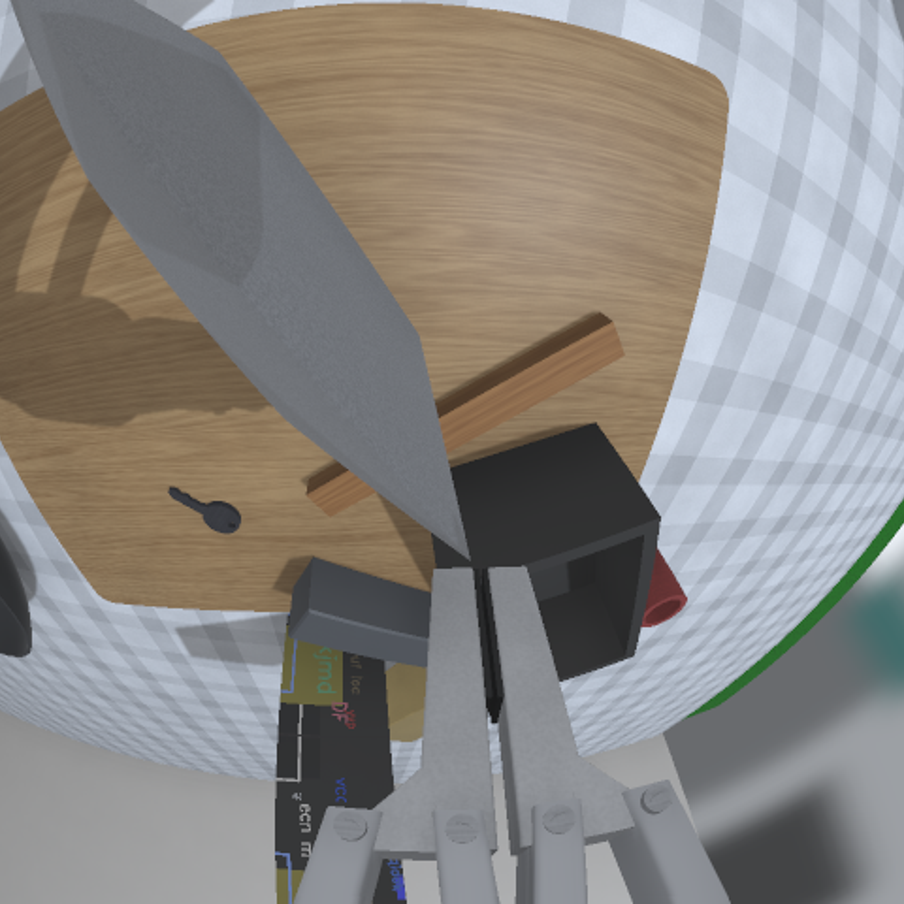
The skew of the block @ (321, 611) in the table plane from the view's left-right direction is 35°.
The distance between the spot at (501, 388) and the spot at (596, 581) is 16.0 cm.
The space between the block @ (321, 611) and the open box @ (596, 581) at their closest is 0.9 cm.
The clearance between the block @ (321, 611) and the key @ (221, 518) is 4.2 cm.
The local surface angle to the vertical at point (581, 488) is 0°.
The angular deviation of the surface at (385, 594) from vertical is 0°.
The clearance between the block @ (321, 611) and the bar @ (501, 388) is 4.1 cm.
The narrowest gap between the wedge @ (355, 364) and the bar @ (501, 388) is 2.9 cm.
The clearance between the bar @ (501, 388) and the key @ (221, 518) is 4.3 cm.
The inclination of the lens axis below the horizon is 52°.
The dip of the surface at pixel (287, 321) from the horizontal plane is 90°.
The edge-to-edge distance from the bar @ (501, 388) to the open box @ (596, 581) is 1.2 cm.
